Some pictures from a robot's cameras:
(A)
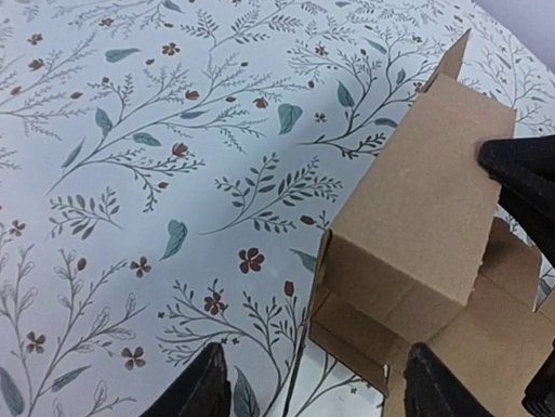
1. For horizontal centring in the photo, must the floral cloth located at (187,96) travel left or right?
right
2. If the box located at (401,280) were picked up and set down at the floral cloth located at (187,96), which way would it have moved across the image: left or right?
left
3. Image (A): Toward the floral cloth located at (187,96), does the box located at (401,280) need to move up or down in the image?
up
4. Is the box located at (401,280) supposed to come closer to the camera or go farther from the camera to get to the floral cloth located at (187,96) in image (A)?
farther
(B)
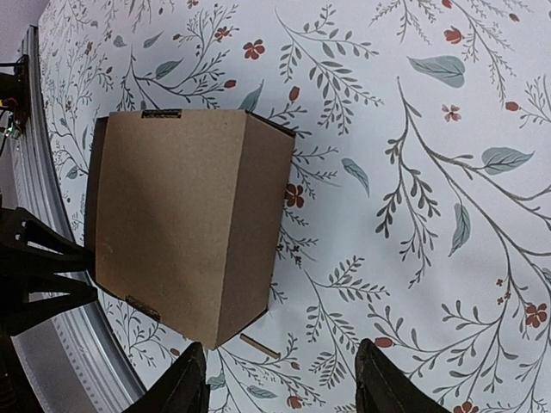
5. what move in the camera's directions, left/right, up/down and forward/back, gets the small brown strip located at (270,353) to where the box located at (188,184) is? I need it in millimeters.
36 mm to the left / 109 mm up / 53 mm back
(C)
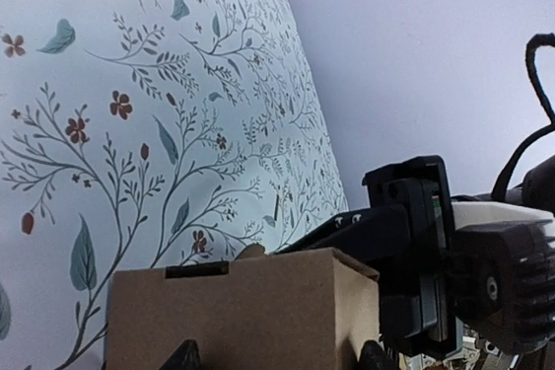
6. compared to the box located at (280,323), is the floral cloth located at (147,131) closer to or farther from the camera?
farther
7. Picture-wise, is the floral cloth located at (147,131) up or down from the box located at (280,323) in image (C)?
up
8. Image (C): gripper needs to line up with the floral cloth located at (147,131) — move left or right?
left
